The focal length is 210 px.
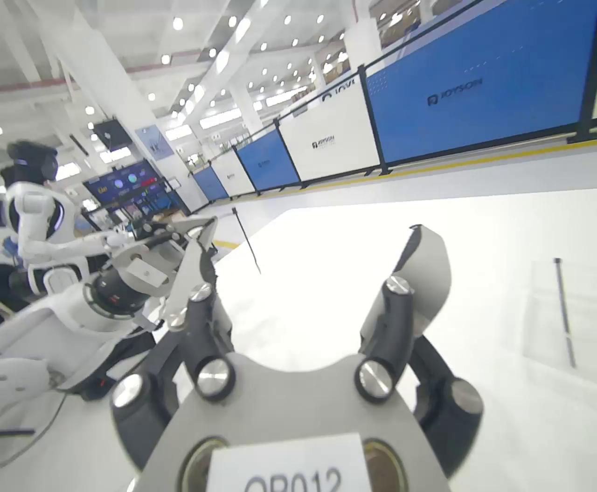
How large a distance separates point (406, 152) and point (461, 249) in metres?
2.003

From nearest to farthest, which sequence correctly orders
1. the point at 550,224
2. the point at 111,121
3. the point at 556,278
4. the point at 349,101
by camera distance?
1. the point at 556,278
2. the point at 550,224
3. the point at 349,101
4. the point at 111,121

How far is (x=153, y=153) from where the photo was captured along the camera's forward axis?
10.490ft

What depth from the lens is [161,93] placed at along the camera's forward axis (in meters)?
4.464

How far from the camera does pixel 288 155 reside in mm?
2909

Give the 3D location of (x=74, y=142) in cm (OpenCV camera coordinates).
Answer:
(-408.1, -150.9, 353.3)

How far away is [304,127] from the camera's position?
2.542 meters

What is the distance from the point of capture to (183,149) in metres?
4.939

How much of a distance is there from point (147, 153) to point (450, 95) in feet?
12.773

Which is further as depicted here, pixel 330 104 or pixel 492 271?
pixel 330 104

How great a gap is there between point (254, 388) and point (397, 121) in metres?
2.292

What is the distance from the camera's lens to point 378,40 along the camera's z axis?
13.543 ft

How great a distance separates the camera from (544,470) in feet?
0.463

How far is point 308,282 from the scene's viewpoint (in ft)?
1.401

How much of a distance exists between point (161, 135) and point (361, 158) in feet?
10.287

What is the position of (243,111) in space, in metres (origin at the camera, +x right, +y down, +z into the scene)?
(-1.680, -2.865, 4.982)

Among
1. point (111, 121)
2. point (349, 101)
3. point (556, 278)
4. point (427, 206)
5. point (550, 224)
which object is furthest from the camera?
point (111, 121)

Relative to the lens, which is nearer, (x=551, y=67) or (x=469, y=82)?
(x=551, y=67)

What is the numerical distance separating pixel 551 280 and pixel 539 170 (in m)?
1.647

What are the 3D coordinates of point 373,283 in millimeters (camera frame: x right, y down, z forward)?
(102, 91, 356)

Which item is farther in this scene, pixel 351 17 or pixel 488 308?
pixel 351 17

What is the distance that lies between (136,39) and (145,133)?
5.725 ft

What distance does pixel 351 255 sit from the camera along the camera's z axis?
0.440 metres
